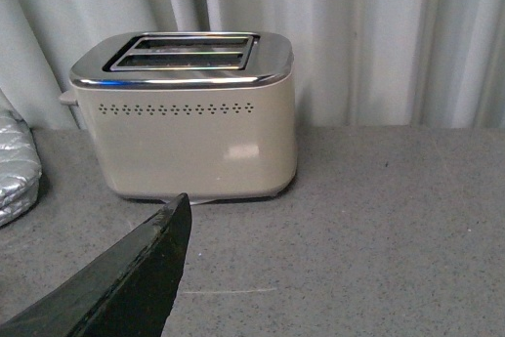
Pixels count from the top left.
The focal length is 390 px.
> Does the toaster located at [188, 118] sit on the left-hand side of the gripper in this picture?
yes
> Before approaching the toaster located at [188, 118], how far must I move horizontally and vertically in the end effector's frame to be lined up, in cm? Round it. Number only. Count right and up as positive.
[-14, -15]
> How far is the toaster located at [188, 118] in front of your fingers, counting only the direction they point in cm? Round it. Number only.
29
